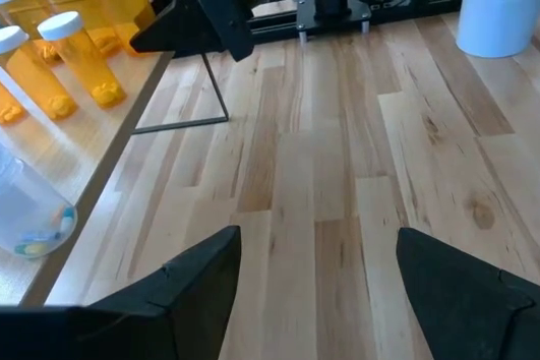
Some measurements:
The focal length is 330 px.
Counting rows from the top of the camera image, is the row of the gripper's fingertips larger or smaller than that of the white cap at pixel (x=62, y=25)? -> larger
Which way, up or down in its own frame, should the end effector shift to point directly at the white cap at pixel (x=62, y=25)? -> up
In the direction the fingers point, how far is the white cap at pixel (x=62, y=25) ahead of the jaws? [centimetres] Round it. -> 13 cm
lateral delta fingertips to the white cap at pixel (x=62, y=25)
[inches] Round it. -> left 6 in
